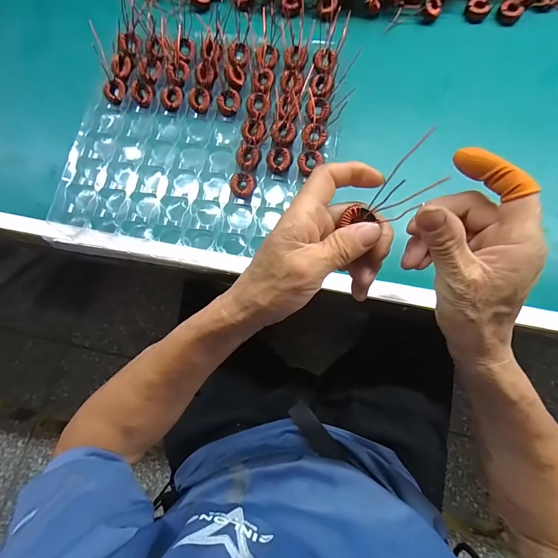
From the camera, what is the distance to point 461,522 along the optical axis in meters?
0.855

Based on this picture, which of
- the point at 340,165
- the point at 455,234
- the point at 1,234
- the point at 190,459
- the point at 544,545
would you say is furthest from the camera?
the point at 1,234

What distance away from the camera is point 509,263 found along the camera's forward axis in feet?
0.661

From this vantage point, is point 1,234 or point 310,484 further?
point 1,234

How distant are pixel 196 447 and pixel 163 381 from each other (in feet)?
0.684

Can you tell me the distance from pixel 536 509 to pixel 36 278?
1089 millimetres

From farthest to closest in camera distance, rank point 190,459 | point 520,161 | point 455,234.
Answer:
point 190,459, point 520,161, point 455,234

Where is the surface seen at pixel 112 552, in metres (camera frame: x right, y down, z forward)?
(-0.104, 0.171, 0.202)

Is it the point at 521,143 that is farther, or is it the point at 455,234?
the point at 521,143

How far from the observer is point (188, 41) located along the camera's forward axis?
386 millimetres

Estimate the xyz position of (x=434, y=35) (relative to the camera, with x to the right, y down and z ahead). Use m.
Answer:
(0.194, -0.304, 0.403)

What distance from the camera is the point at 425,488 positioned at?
0.396m

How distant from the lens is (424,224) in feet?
0.662

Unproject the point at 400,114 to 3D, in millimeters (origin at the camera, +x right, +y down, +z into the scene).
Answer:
(144, -195, 382)

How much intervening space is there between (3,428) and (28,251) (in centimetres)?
56.1

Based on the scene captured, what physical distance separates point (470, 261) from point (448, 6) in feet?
1.293

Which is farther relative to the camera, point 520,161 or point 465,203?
point 520,161

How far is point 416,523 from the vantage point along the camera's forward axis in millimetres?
287

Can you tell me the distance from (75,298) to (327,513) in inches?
38.45

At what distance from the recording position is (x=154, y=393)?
0.264m

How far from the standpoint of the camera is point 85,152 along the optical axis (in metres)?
0.361

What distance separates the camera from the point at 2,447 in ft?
3.151

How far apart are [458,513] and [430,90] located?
3.350 feet
